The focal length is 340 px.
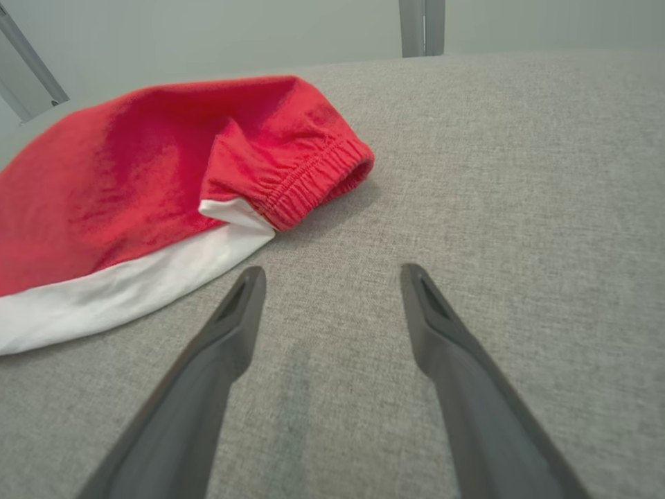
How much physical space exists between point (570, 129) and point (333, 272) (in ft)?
0.487

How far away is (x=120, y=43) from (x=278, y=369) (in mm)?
950

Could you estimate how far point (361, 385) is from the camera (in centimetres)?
11.6

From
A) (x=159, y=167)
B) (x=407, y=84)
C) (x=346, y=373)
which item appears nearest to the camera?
(x=346, y=373)

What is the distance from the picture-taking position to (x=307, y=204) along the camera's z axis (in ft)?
0.490

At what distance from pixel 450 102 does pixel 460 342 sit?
0.625 ft

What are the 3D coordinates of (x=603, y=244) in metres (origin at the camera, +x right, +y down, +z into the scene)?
(0.104, -0.002, 0.132)

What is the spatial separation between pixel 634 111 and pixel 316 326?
0.673 feet

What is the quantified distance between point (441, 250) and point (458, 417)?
0.084m

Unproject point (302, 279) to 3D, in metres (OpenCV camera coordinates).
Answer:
(-0.013, 0.013, 0.149)

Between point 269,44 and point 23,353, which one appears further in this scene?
point 269,44

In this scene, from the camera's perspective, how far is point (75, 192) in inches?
5.35

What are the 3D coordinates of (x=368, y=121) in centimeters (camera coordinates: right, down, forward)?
(2.3, -8.4, 22.5)

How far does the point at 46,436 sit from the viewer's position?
13.1 centimetres

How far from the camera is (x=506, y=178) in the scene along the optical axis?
164 millimetres

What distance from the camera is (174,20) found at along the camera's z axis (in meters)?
0.681

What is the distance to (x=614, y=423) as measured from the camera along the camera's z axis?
0.316ft

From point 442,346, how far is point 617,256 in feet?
0.314

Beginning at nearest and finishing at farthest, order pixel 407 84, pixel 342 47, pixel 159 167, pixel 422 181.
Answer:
pixel 159 167
pixel 422 181
pixel 407 84
pixel 342 47

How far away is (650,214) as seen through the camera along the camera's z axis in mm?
137

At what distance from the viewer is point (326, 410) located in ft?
0.374

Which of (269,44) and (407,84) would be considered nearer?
(407,84)

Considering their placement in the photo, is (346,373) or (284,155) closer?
(346,373)
